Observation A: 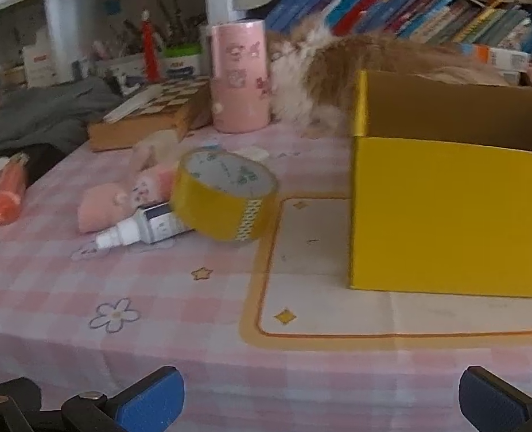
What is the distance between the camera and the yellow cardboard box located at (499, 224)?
approximately 24.7 cm

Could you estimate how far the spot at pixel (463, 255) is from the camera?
approximately 26.5 cm

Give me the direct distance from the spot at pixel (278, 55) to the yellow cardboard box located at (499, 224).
approximately 45.2 cm

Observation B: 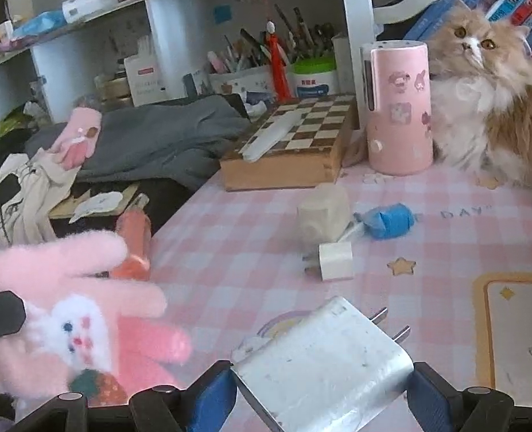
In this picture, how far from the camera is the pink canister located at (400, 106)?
approximately 47.1 cm

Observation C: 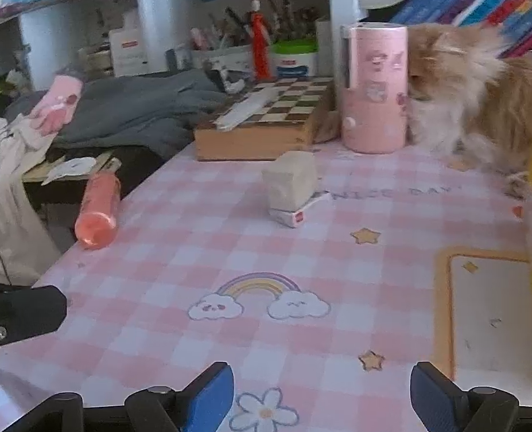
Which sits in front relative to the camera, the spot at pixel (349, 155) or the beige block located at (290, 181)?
the beige block located at (290, 181)

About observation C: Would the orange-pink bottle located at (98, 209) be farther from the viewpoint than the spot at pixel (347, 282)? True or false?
true

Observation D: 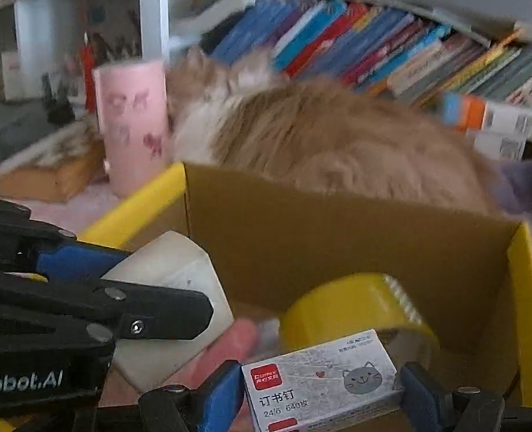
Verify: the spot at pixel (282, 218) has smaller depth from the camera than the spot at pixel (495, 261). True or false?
false

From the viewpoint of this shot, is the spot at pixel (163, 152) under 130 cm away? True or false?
true

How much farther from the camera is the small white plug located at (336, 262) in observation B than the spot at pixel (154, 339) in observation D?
21.5 cm

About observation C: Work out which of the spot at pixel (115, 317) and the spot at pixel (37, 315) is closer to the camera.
the spot at pixel (37, 315)

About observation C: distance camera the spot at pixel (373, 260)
approximately 34.0 cm

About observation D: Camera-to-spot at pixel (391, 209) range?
approximately 25.1 cm

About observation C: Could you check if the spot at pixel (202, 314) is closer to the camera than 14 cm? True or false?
false

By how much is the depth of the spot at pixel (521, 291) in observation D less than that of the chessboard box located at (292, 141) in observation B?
36.2 cm

